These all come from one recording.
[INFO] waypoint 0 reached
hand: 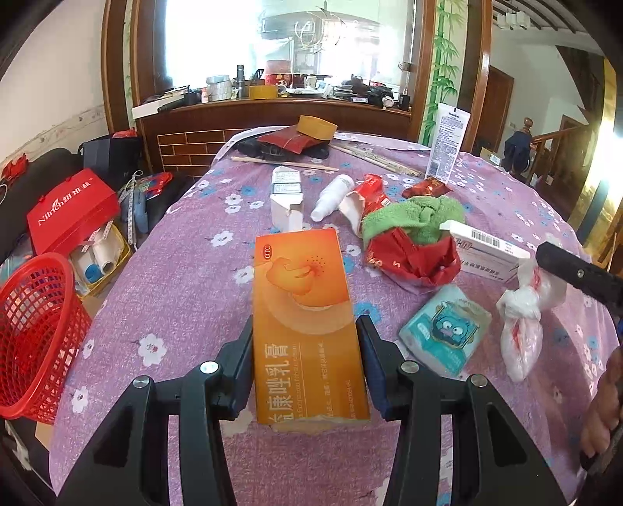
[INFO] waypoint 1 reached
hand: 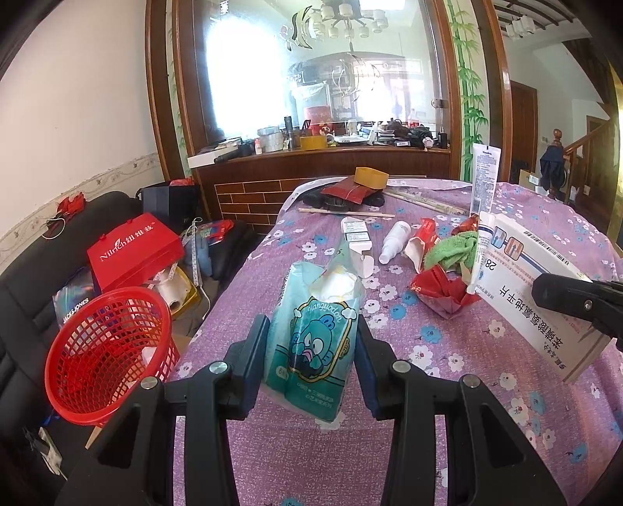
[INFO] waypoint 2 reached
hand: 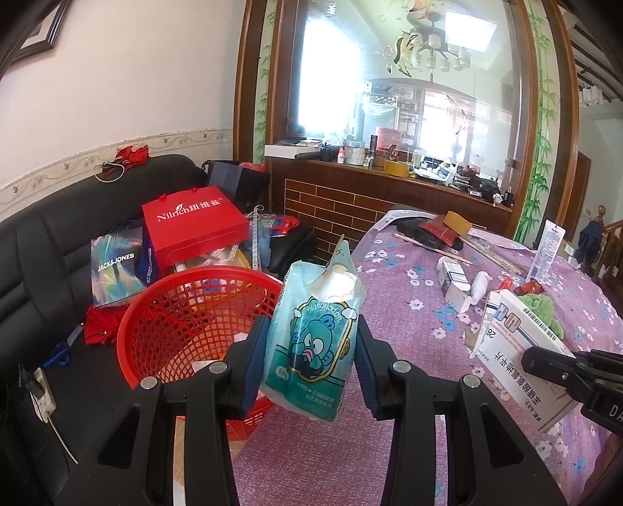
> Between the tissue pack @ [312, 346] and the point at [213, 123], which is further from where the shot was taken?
The point at [213, 123]
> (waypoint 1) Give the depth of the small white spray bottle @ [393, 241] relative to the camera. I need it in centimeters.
31.9 cm
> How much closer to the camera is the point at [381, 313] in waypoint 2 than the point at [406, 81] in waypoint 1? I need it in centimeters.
46.3 cm
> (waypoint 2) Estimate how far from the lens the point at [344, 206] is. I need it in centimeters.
104.4 cm
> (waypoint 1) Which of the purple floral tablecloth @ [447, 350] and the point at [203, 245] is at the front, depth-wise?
The purple floral tablecloth @ [447, 350]
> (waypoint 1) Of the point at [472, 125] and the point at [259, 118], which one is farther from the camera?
The point at [259, 118]
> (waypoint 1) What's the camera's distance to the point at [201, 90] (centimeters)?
97.2 cm
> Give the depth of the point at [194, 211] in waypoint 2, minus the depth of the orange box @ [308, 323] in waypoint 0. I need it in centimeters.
68.9 cm
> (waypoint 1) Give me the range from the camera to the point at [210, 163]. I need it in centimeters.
97.1 cm
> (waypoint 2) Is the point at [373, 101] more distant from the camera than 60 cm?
Yes
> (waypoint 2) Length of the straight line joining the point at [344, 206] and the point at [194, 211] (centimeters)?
62.7 cm
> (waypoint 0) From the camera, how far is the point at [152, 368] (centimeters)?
13.1 cm
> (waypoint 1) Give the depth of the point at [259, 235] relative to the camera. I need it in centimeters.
114.8 cm
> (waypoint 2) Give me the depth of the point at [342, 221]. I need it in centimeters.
107.4 cm
